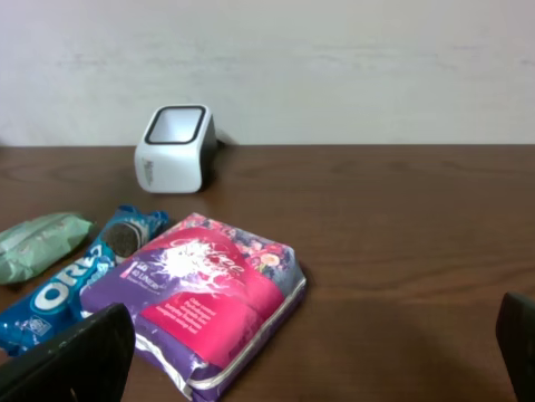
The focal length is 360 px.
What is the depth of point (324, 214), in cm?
43.1
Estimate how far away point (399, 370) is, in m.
0.258
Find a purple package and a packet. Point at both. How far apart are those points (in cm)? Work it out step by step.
Purple package: at (207, 286), depth ~ 25.5 cm
Packet: at (45, 313), depth ~ 27.5 cm
Gap in the image plane ~ 13.4 cm
Depth gap = 27.5 - 25.5 = 2.0 cm
Distance = sqrt(gap in the image plane**2 + depth gap**2) = sqrt(13.4**2 + 2.0**2) = 13.5 cm
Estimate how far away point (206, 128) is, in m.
0.488
